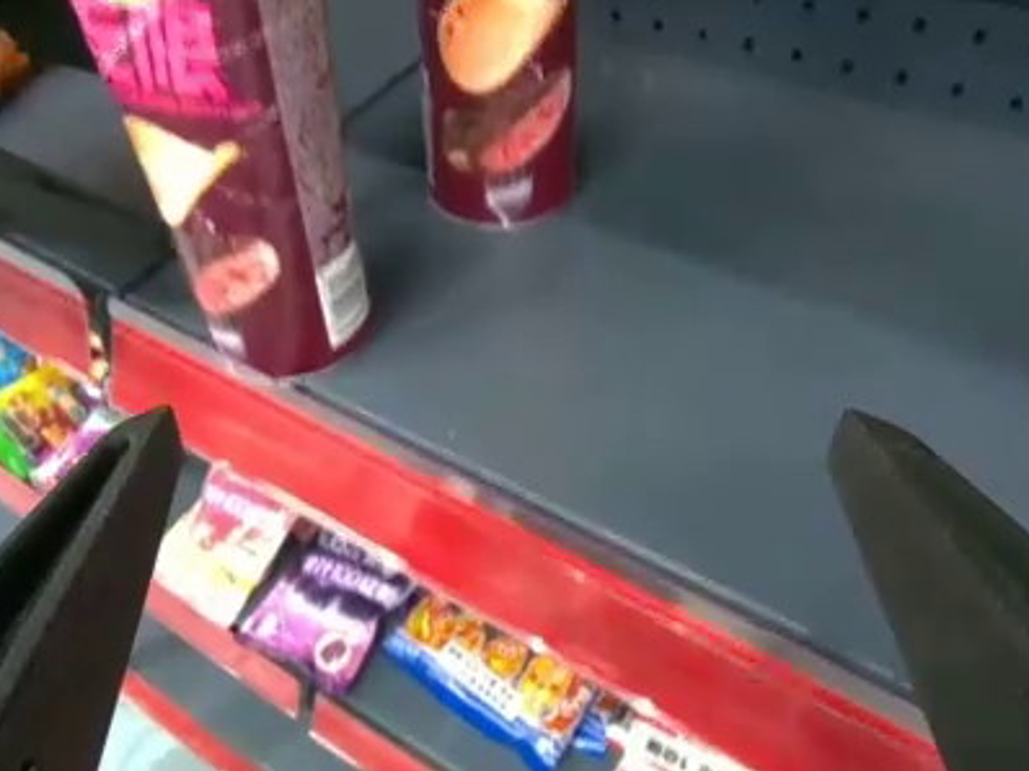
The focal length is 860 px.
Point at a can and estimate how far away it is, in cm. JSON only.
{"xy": [500, 42], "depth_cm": 30.9}
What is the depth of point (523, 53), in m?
0.31
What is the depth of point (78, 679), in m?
0.09
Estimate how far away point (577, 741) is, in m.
0.64
